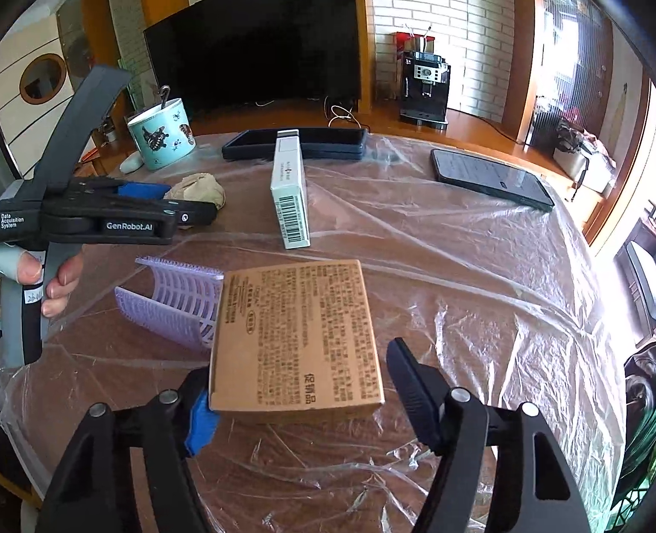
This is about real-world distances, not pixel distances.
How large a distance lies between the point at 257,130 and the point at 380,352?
296mm

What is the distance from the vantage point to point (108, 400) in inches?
4.12

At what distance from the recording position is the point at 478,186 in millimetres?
212

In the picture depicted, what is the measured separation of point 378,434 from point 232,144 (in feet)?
0.99

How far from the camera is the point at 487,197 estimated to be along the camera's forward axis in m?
0.21

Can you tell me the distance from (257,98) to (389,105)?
72.0 centimetres

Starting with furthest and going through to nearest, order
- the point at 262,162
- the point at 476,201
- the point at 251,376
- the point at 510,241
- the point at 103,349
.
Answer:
1. the point at 262,162
2. the point at 476,201
3. the point at 510,241
4. the point at 103,349
5. the point at 251,376

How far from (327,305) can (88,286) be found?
0.23m

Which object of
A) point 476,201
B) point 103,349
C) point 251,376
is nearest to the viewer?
point 251,376

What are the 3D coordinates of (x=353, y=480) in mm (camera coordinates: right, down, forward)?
(13, 92, 86)

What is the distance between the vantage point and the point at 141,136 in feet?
0.81

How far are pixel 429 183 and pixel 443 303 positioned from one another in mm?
125

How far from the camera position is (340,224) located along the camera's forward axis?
0.19m

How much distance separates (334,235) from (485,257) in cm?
11.0

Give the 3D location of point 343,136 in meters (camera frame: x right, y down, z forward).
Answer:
(0.017, -0.139, 0.257)

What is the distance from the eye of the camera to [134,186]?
7.17 inches

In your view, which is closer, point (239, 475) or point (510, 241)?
point (239, 475)

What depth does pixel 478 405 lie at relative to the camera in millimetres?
64

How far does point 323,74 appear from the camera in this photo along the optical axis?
1.04m

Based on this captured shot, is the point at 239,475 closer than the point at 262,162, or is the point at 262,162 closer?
the point at 239,475

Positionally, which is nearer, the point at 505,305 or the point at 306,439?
the point at 306,439

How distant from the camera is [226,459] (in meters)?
0.09

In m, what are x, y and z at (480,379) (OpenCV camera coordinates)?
(0.080, 0.058, 0.111)
